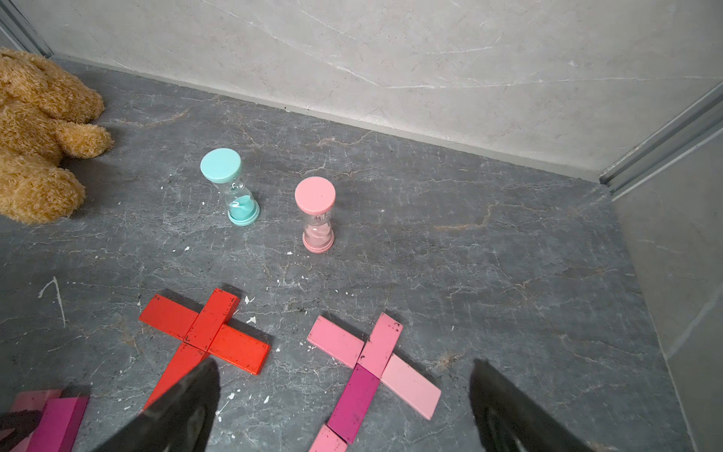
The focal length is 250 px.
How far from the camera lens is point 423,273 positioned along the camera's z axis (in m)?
0.34

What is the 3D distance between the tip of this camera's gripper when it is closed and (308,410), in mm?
213

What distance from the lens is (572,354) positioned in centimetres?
29.9

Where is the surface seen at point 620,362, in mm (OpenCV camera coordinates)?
(322, 150, 298)

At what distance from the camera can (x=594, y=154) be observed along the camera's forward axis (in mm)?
434

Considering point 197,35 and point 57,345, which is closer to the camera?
point 57,345

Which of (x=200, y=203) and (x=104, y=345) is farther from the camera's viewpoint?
(x=200, y=203)

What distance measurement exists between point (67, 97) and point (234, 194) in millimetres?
337

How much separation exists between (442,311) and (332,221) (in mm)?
184

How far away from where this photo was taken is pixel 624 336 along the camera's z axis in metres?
0.31

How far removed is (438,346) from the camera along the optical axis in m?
0.30

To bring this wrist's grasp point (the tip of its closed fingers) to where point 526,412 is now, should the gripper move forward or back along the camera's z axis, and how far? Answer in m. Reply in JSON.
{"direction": "back", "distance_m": 0.028}

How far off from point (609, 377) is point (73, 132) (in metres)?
0.77

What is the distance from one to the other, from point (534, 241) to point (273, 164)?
0.41 metres

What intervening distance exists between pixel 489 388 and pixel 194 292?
1.075 ft

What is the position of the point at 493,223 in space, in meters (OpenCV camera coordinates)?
(0.218, -0.004, 0.380)

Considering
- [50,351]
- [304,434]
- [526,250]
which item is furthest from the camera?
[526,250]

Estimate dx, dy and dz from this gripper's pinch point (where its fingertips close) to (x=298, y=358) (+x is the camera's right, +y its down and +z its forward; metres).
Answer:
(-0.057, 0.087, 0.188)

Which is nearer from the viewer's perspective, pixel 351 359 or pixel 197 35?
pixel 351 359

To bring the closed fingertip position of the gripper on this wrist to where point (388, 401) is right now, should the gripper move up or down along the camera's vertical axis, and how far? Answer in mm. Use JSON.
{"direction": "down", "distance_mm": 123}

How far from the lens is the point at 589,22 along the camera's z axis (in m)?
0.32

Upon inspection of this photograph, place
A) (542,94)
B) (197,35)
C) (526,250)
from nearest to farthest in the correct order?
1. (526,250)
2. (542,94)
3. (197,35)

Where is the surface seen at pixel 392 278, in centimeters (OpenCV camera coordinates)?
(5.7, 6.4, 33.1)

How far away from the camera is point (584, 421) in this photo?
269 millimetres

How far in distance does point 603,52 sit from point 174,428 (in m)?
0.54

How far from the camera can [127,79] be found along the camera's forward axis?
0.49 metres

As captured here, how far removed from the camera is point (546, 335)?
0.31m
